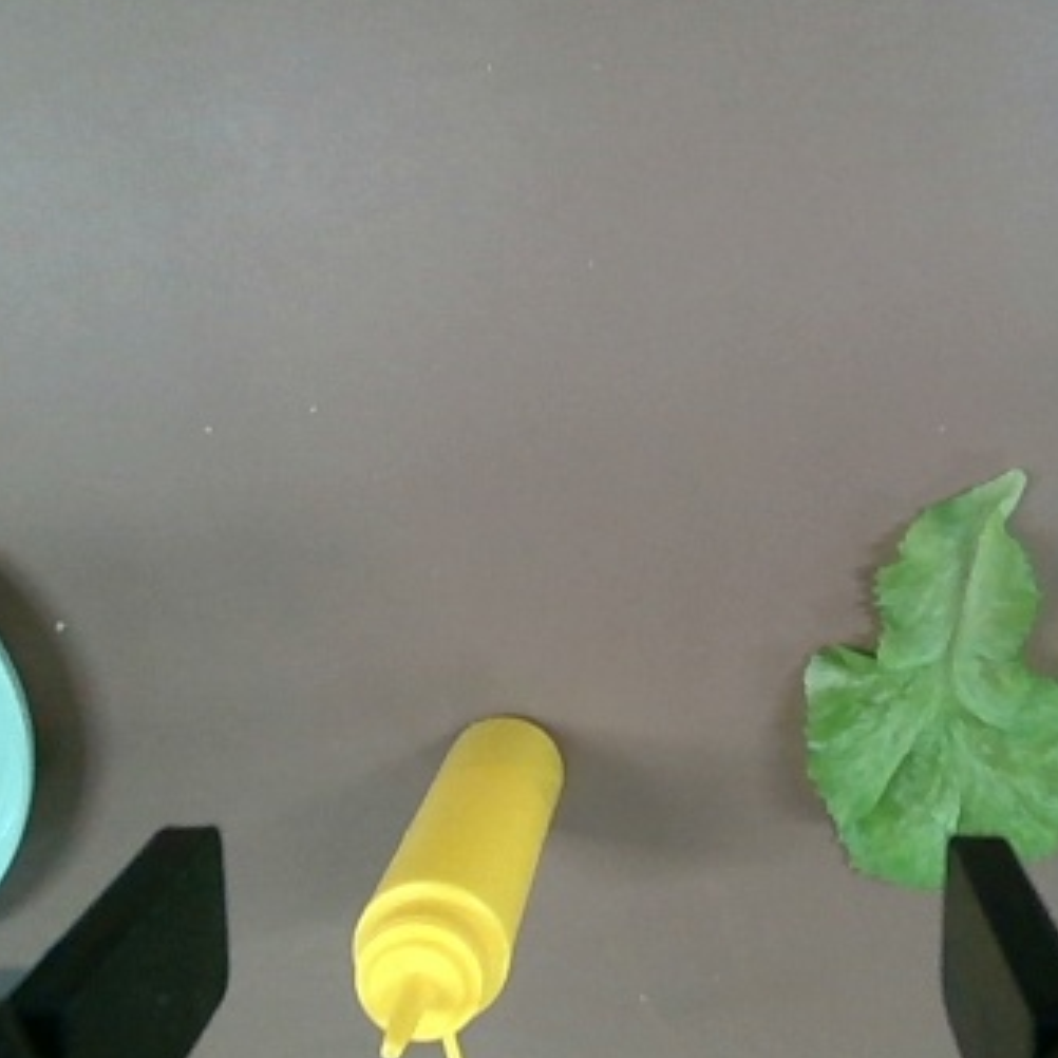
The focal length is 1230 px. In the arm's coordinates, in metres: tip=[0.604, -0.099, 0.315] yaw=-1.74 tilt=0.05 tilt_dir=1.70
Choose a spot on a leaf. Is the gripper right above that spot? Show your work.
Leaf: at (939, 742)
Spot straight below the gripper: (679, 464)
Gap right in the image ≈ 0.100 m
Gap up in the image ≈ -0.111 m
Image right, in the arm's axes = (cos(yaw), sin(yaw)) = (cos(-1.74), sin(-1.74)) = (-0.168, -0.986)
Image up, in the arm's axes = (-sin(yaw), cos(yaw)) = (0.986, -0.168)
Move = gap right × image right + gap up × image up = 0.100 × (-0.168, -0.986) + (-0.111) × (0.986, -0.168) = (-0.126, -0.080) m
Target = tip + move = (0.604, -0.099) + (-0.126, -0.080) = (0.478, -0.179) m
Distance to move = √((-0.126)² + (-0.080)²) = 0.149 m
Lined up (within 0.02 m)? 0.149 ≥ 0.02, so no
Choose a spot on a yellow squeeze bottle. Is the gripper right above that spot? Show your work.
Yellow squeeze bottle: at (432, 942)
Spot straight below the gripper: (679, 464)
Gap right in the image ≈ -0.069 m
Gap up in the image ≈ -0.115 m
Image right, in the arm's axes = (cos(yaw), sin(yaw)) = (cos(-1.74), sin(-1.74)) = (-0.168, -0.986)
Image up, in the arm's axes = (-sin(yaw), cos(yaw)) = (0.986, -0.168)
Move = gap right × image right + gap up × image up = -0.069 × (-0.168, -0.986) + (-0.115) × (0.986, -0.168) = (-0.102, 0.087) m
Target = tip + move = (0.604, -0.099) + (-0.102, 0.087) = (0.502, -0.012) m
Distance to move = √((-0.102)² + 0.087²) = 0.134 m
Lined up (within 0.02 m)? 0.134 ≥ 0.02, so no
